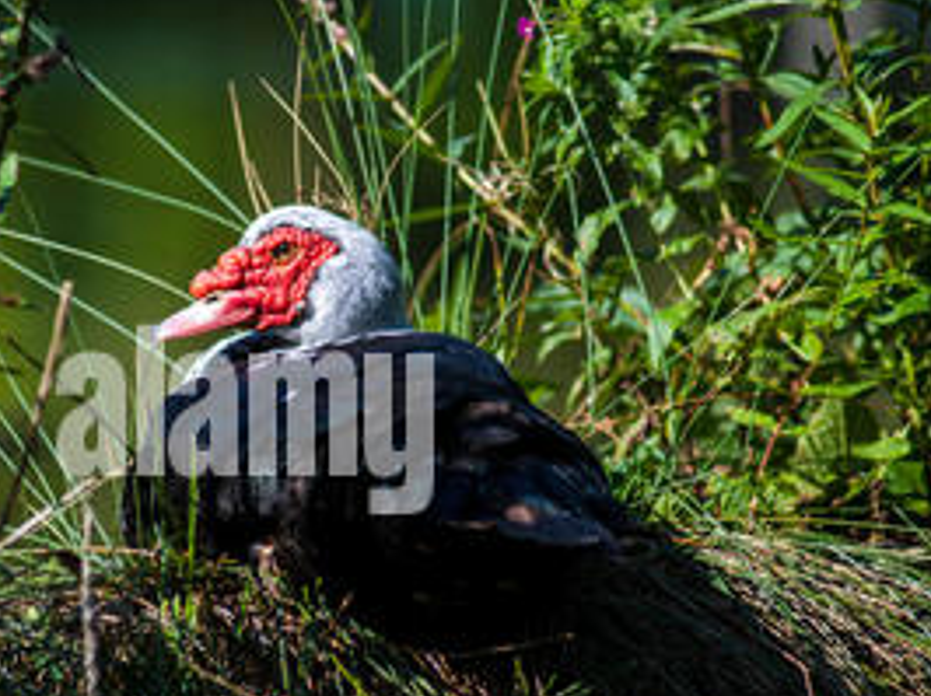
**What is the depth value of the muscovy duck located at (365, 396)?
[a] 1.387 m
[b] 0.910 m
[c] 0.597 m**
[a]

